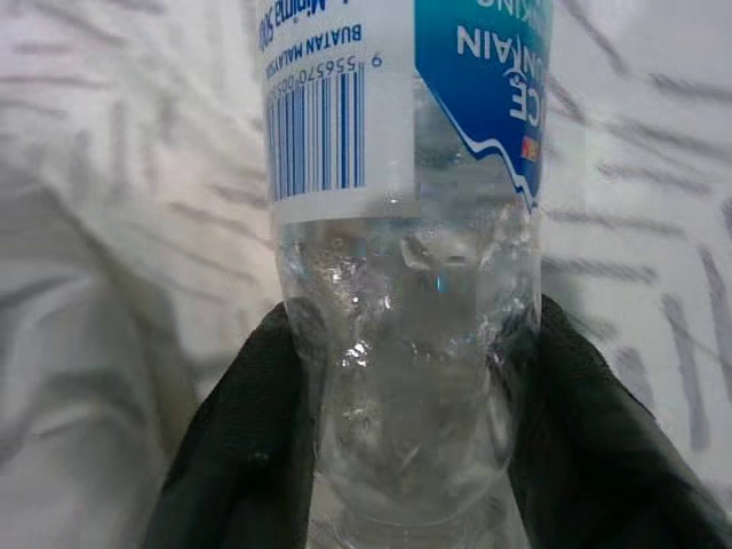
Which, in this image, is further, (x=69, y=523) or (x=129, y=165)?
(x=129, y=165)

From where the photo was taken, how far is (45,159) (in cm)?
12.2

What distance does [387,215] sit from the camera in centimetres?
7.1

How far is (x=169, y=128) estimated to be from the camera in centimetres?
12.0

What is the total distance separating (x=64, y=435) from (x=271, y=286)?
0.051m

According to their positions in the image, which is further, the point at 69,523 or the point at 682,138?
the point at 682,138

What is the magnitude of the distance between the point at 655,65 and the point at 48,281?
15.8 centimetres

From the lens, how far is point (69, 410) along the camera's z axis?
9.4 cm

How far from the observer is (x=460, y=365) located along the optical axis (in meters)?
0.077

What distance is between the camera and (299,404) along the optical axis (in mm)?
74

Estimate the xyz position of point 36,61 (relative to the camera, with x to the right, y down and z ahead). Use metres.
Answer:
(-0.089, -0.057, 0.124)

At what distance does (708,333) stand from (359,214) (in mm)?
95

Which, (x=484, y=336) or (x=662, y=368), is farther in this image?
(x=662, y=368)

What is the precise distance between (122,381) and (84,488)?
2.5 centimetres

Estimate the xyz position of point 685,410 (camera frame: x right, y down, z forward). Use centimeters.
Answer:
(7.5, 3.2, 11.0)

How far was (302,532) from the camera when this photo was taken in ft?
0.259

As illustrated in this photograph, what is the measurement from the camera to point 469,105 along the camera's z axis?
0.227 feet
